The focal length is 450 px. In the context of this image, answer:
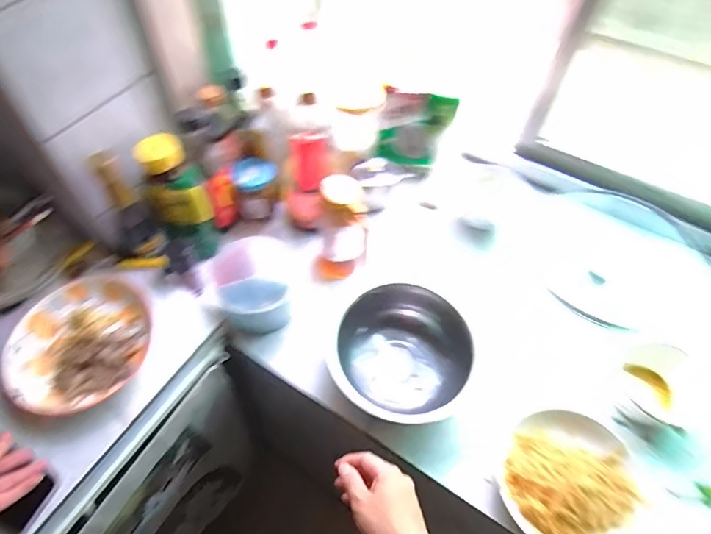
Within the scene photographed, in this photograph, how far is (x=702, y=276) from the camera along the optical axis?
2.565 feet

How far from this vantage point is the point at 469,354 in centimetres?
64.3

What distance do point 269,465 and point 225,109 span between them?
0.804 metres

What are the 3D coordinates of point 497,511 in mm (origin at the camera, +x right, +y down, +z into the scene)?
(181, 315, 605)

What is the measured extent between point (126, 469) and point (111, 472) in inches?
0.76

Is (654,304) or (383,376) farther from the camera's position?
(654,304)

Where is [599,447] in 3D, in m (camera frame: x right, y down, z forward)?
(0.312, 0.233, 0.620)

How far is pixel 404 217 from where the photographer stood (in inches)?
34.85

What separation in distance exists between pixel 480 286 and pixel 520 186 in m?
0.197

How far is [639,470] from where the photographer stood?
650 millimetres

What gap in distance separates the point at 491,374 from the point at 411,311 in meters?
0.217

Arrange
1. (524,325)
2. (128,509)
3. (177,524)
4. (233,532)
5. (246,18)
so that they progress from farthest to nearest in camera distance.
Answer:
(233,532), (177,524), (524,325), (246,18), (128,509)

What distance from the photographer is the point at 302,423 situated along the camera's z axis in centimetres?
105.9

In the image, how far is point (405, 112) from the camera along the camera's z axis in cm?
85.7

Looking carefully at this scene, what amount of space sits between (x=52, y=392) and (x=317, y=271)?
17.12 inches

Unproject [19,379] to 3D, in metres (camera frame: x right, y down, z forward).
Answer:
(-0.460, 0.153, 0.581)

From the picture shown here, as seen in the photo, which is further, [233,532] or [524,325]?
[233,532]

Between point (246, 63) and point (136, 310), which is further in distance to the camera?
point (246, 63)

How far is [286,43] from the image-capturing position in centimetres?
75.9

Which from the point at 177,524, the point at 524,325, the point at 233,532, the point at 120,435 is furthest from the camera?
the point at 233,532

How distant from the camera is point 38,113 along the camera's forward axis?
2.780ft

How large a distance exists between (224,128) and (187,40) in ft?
0.444

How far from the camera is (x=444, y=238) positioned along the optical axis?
2.880 feet
